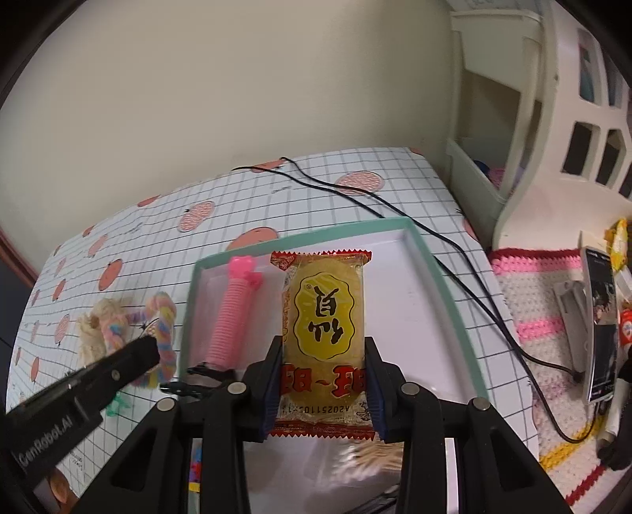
What distance separates point (354, 281) from the camera? Use centimeters.
12 centimetres
Of point (409, 185) and point (417, 342), which one is farther from the camera?
point (409, 185)
I want to know how far point (465, 120) is from point (409, 185). Use centimeters.
25 centimetres
distance from point (354, 281) to point (358, 221)? Use centimeters.
18 centimetres
Range to point (405, 121)? Use centimeters.
37 centimetres
Tell me the distance from the viewpoint to point (413, 203). Use centimeters.
29 centimetres
Point (358, 221): more than 60 centimetres from the lens or not? (yes/no)
no
